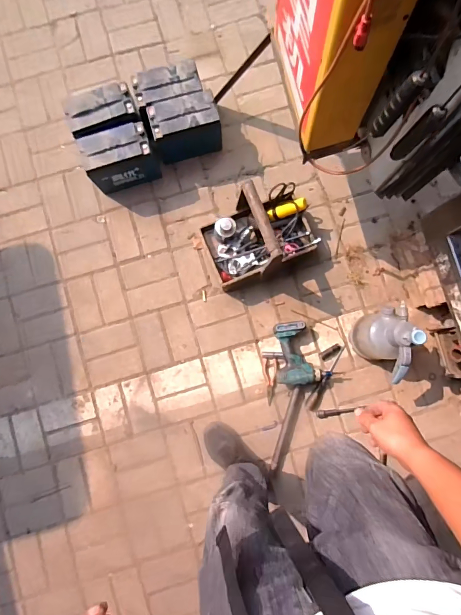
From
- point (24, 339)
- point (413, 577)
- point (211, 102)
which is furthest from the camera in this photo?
point (24, 339)

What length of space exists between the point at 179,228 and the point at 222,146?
0.327 metres

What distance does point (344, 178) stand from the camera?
1.265 m

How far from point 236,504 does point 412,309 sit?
0.882 m

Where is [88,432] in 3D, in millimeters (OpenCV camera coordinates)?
(-478, 421, 1196)

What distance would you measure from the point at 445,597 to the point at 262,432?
802mm

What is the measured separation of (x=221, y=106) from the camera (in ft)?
4.214

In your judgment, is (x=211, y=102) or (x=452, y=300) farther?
(x=211, y=102)

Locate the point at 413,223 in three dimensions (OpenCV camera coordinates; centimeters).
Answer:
(63.6, -29.3, 123.2)

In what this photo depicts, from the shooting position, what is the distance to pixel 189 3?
1.340m

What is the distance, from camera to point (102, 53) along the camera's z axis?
131.0cm

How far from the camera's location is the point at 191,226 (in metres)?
1.260

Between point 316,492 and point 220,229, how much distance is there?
30.07 inches

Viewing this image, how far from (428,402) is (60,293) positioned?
130.5 centimetres

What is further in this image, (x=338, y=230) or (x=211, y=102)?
(x=338, y=230)

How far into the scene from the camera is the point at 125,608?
3.655 feet

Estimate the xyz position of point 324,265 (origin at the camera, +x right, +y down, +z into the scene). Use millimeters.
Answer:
(326, -146, 1226)

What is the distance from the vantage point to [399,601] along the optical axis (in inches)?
16.31

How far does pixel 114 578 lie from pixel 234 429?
602mm

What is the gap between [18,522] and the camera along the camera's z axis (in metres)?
1.157

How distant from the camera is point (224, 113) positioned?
4.228 ft

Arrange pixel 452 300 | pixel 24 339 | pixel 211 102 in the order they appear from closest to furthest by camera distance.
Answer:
pixel 452 300 → pixel 211 102 → pixel 24 339

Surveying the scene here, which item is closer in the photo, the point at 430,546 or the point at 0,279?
the point at 430,546
